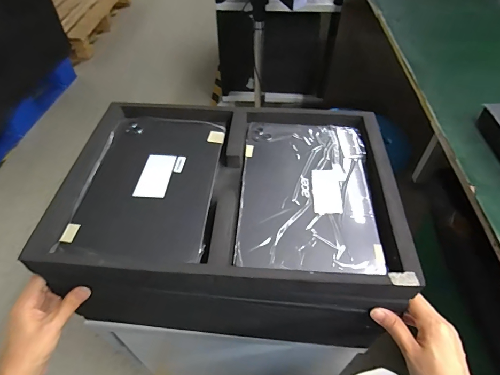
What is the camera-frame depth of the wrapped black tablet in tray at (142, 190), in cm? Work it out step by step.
Edges: (158, 118), (133, 259)
Real size parallel to the image plane ≈ 19.5 cm
Apparent size = √((158 - 133)² + (259 - 118)²) = 143 px
Focal length ≈ 330 px
Depth = focal length × real size / apparent size = 330 × 19.5 / 143 = 45.0 cm
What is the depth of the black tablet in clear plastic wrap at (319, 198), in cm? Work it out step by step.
Edges: (233, 253), (383, 252)
Real size parallel to the image plane ≈ 20.2 cm
Apparent size = √((383 - 233)² + (253 - 252)²) = 150 px
Depth = focal length × real size / apparent size = 330 × 20.2 / 150 = 44.4 cm
